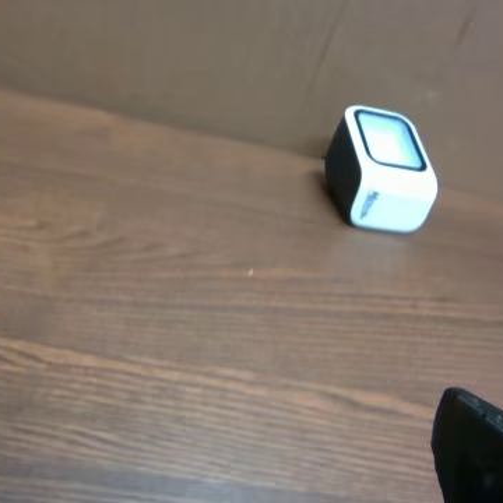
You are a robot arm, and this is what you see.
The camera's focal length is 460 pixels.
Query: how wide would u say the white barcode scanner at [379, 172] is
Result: 0.116 metres.
